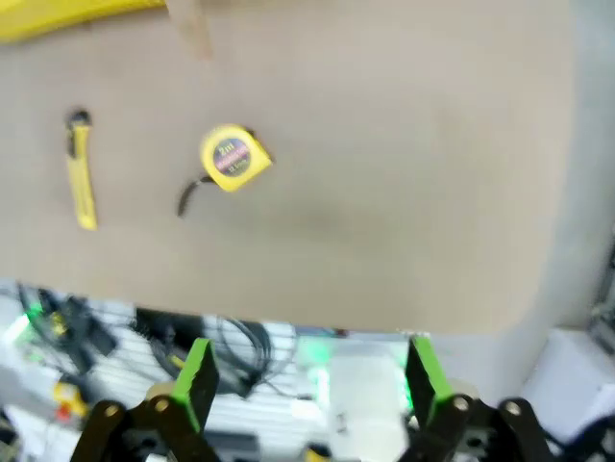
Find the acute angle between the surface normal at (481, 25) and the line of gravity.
About 0°.

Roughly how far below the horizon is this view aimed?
About 71°.

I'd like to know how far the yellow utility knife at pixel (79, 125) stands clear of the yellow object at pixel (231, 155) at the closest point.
About 0.148 m.

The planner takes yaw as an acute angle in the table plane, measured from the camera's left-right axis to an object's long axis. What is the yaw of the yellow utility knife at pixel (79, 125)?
About 85°.

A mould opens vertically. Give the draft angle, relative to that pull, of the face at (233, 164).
About 88°.

